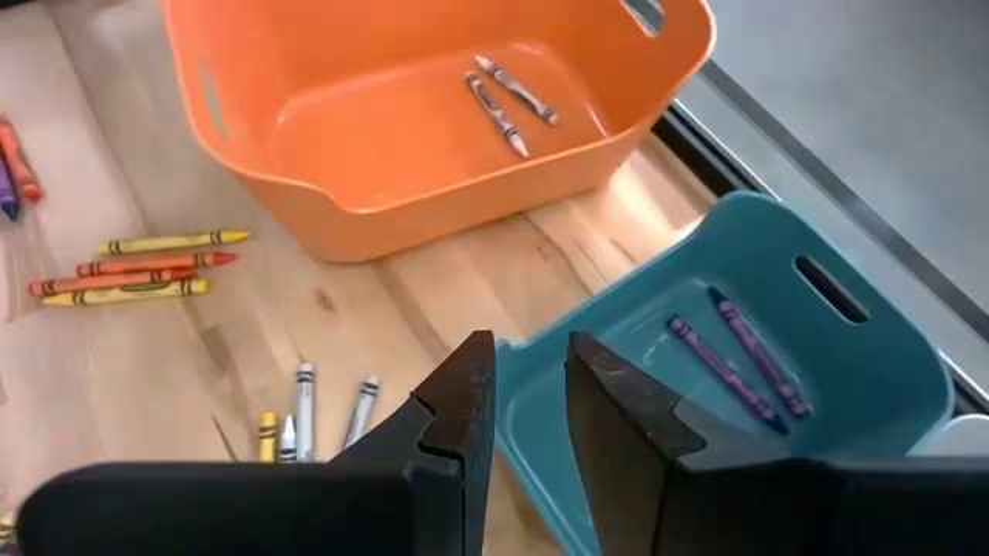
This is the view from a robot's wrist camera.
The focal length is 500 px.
Query: Want the yellow-brown crayon at pixel column 269, row 417 farther from the image centre? Push it from which side, right or left?
Result: right
Query: If the yellow-brown crayon at pixel column 269, row 417 were pushed to the right in the image, would it end up nearer the photo's centre?
Result: yes
